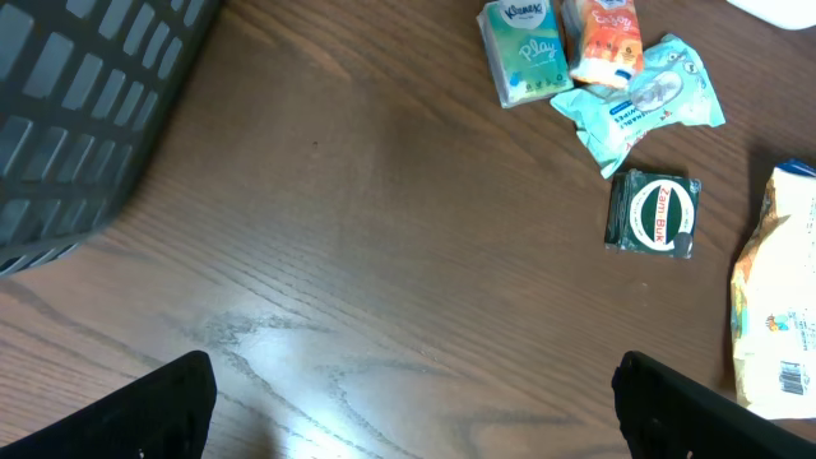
(1) What translation, sideways and vertical only, points the jaws at the snack bag seen at (602, 26)?
[A] left 13.4 centimetres; down 7.4 centimetres
[B] right 13.4 centimetres; up 7.4 centimetres
[C] left 13.4 centimetres; up 7.4 centimetres
[D] right 13.4 centimetres; down 7.4 centimetres
Solution: B
(2) The cream snack packet seen at (774, 268) and the dark green packet seen at (653, 203), which one is more close to the robot fingers?
[A] the dark green packet
[B] the cream snack packet
Solution: A
(3) Determine the axial distance between the fingertips and the snack bag seen at (602, 26).
[A] 25.2 centimetres
[B] 45.4 centimetres
Solution: A
